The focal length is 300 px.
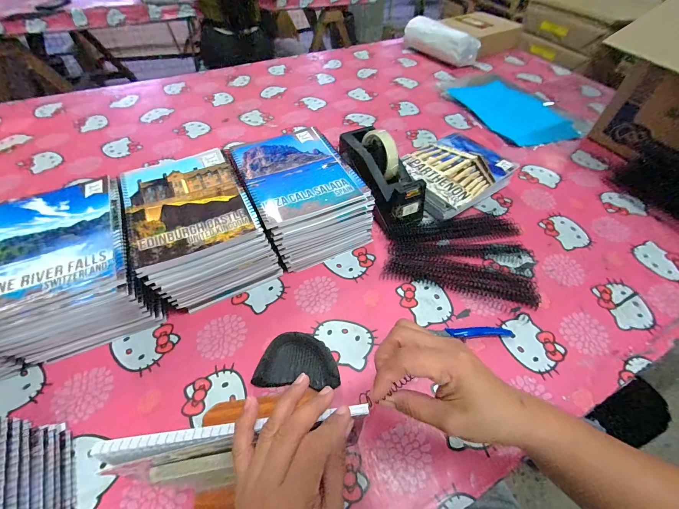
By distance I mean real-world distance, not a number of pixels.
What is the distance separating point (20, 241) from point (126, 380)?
0.21m

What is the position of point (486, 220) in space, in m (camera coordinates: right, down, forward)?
(0.276, -0.063, 0.566)

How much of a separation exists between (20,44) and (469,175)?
7.045 feet

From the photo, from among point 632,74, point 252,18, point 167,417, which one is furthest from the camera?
point 252,18

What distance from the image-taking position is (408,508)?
0.31 meters

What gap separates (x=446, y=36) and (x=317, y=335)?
1.05 meters

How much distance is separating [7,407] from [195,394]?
0.22 meters

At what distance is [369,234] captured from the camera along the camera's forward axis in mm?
509

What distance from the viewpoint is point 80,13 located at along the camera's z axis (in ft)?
4.42

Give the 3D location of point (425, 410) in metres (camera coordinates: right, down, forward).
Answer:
(0.064, 0.116, 0.224)

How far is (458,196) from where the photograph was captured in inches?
20.86

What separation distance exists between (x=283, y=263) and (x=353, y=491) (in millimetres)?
298

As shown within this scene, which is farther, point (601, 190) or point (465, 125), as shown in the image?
point (465, 125)

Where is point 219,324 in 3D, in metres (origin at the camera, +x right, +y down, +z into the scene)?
(-0.173, 0.101, 0.432)

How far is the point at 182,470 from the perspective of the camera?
235 millimetres

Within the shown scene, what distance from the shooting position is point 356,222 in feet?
1.54

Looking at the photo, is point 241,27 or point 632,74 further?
point 241,27

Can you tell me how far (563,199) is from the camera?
59.8 centimetres

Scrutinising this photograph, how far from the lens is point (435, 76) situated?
3.168 feet

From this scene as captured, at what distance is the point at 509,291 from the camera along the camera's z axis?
18.27 inches

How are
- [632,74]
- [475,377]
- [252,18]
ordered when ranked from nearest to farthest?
[475,377], [632,74], [252,18]

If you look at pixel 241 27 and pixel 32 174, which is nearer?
pixel 32 174

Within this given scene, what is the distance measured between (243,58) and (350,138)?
50.91 inches
